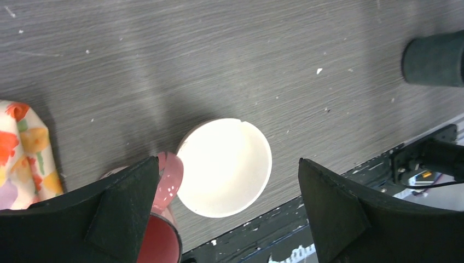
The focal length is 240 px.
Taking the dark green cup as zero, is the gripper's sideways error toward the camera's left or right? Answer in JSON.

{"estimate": "left"}

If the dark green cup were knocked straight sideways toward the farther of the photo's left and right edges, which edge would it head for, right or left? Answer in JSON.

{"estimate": "left"}

